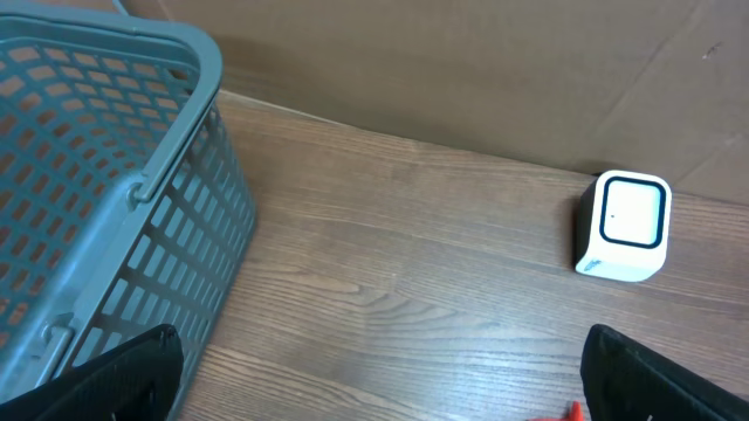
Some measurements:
<question>What's the sideways correction so the jaws line up with the grey-blue plastic lattice basket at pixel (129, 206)? [centimeters] Round it.</question>
<answer>18 cm left</answer>
<question>Distance the end effector must still advance to draw even with the grey-blue plastic lattice basket? [centimeters] Round it.</question>
<answer>18 cm</answer>
